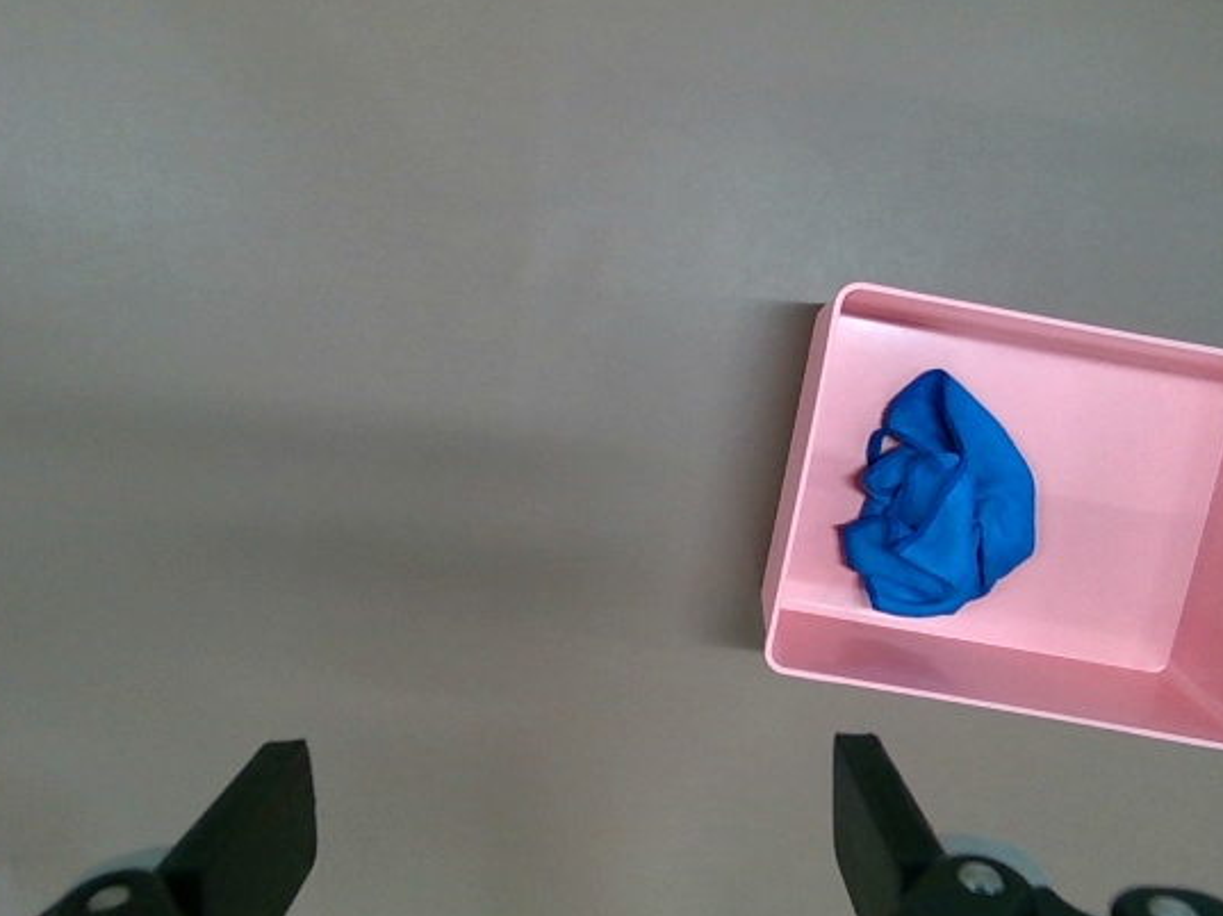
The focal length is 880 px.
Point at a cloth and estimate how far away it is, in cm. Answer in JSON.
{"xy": [941, 529], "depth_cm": 58.2}
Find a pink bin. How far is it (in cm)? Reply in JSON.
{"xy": [1189, 463], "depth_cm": 62.2}
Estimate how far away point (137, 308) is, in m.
0.628
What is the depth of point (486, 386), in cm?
62.8
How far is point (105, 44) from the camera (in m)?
0.605
